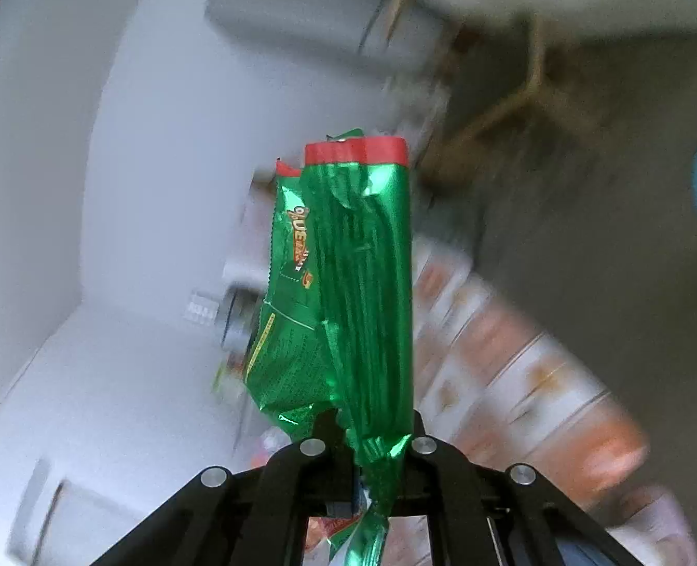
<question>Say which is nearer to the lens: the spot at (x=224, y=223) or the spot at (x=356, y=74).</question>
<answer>the spot at (x=356, y=74)</answer>
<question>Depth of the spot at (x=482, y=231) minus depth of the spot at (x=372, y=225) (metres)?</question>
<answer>1.18 meters</answer>
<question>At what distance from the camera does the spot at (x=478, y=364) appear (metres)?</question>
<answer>0.32 meters</answer>
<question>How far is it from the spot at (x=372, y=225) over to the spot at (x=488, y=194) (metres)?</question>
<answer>1.41 meters</answer>
